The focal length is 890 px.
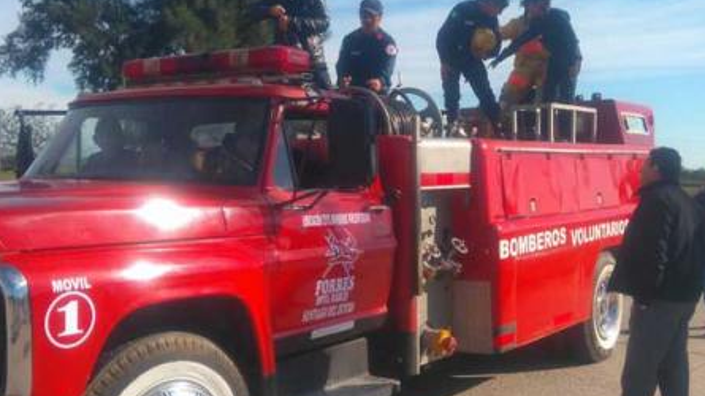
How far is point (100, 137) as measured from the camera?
5.16 m

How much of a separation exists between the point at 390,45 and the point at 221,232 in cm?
367

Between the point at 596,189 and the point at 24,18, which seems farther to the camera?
the point at 24,18

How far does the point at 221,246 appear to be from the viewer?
4077 mm

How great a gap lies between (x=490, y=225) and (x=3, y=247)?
3.41 meters

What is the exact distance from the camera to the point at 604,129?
29.1ft

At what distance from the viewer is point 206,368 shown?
3.98 metres

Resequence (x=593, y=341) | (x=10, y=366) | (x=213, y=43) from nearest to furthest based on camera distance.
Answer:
(x=10, y=366) → (x=593, y=341) → (x=213, y=43)

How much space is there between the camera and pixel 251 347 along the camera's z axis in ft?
14.0

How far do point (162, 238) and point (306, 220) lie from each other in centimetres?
100

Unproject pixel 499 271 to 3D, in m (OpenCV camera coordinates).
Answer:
(0.98, 0.49, 5.86)

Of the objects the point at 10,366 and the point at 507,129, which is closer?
the point at 10,366

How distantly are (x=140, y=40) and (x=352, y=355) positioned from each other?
83.2ft

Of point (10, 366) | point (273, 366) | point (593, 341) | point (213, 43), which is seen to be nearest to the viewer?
point (10, 366)

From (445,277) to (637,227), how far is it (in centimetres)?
138

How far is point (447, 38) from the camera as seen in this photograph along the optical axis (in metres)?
8.44

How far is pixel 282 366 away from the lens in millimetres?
4641

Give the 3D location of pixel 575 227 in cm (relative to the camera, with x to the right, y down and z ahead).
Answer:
(179, 23, 706)

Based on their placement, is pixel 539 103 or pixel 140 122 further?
pixel 539 103

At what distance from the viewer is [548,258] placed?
656 centimetres

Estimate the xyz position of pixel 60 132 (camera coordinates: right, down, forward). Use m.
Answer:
(-1.77, -0.40, 5.46)

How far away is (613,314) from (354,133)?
4.61 metres

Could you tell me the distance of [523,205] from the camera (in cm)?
638
